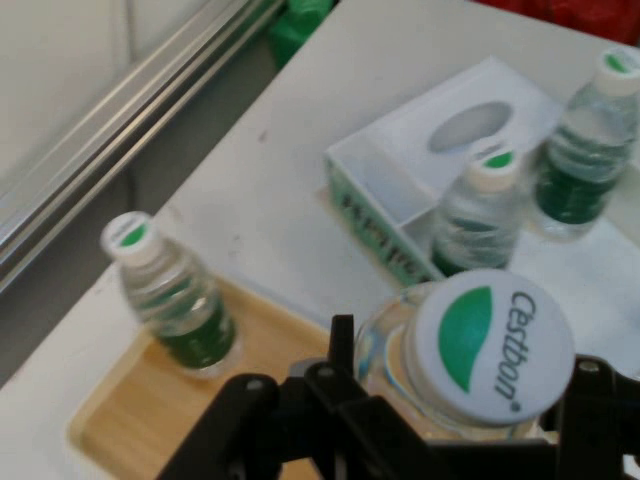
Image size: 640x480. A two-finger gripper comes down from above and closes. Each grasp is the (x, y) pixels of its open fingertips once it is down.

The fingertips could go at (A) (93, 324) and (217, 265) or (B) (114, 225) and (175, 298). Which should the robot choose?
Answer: B

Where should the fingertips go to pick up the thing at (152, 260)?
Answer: [[110, 290], [191, 239]]

